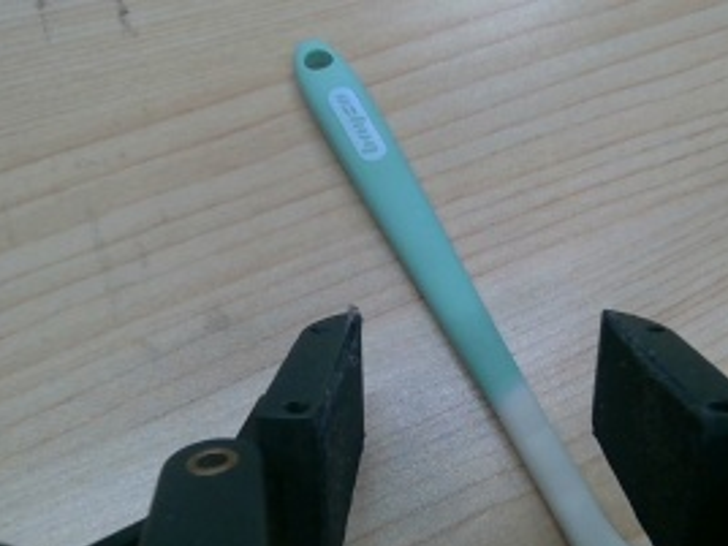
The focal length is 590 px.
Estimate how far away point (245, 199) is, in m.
0.147
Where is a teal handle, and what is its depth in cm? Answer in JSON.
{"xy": [340, 101], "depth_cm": 15.0}
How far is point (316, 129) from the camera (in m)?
0.156
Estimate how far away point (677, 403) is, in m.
0.074
